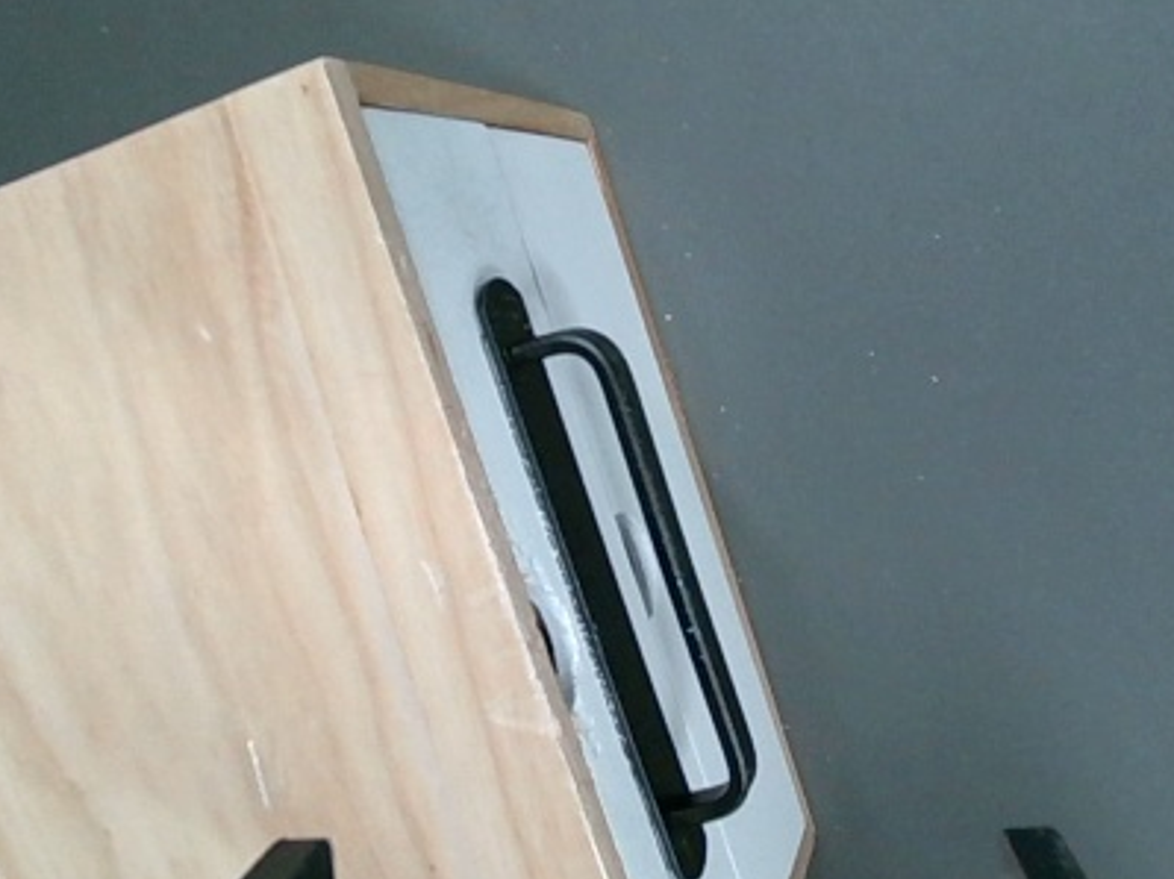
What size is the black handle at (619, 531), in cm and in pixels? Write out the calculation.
True span ~ 16.4 cm
Endpoints: (551, 332), (717, 819)
Apparent span = sqrt((717 - 551)**2 + (819 - 332)**2) = 515 px
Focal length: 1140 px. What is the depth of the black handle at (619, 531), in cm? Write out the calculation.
Distance from the camera = focal length * true span / apparent span = 1140 * 16.4 / 515 = 36.3 cm
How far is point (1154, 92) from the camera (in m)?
0.45
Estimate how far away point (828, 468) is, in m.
0.51
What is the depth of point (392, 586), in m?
0.32
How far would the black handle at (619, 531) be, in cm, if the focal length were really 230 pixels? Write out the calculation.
Distance from the camera = focal length * true span / apparent span = 230 * 16.4 / 515 = 7.3 cm
